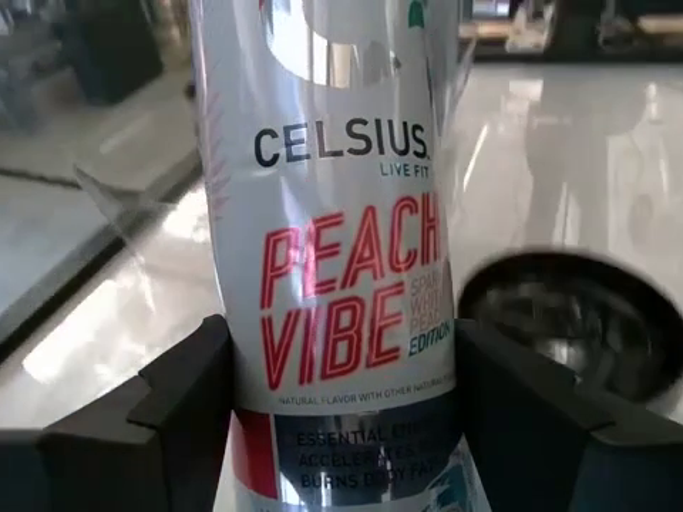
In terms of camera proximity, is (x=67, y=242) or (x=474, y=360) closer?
(x=474, y=360)

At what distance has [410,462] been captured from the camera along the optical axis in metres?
0.084

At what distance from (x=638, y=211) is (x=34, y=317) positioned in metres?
0.497

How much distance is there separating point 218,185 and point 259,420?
0.046 meters

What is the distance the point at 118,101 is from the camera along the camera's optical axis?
333.7cm

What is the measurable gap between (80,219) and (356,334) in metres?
2.498

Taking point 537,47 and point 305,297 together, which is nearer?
point 305,297

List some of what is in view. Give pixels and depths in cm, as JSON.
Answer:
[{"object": "soda can", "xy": [340, 285], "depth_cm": 8.1}]

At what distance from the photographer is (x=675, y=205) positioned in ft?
1.263

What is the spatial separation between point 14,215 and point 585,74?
2.673m

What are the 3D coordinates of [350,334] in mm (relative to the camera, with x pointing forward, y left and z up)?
(81, -1, -14)

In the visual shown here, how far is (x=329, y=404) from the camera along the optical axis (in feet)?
0.265

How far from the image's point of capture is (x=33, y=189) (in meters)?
2.509

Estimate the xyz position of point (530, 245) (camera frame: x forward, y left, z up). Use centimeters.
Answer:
(37.0, -14.6, 0.8)

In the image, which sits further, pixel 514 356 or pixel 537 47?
pixel 537 47

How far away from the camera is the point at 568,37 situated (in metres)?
0.612

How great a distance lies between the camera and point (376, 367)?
8.1cm

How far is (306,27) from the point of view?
0.268ft
